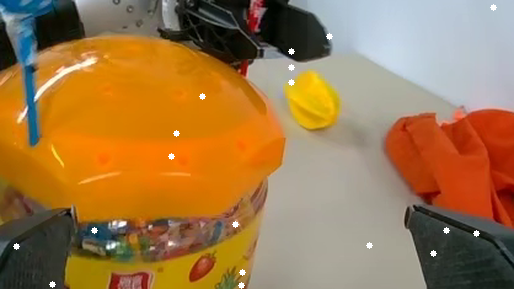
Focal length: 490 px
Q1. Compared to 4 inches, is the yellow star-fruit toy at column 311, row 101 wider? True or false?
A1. false

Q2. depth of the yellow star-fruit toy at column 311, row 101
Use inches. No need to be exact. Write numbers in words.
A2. twenty-five inches

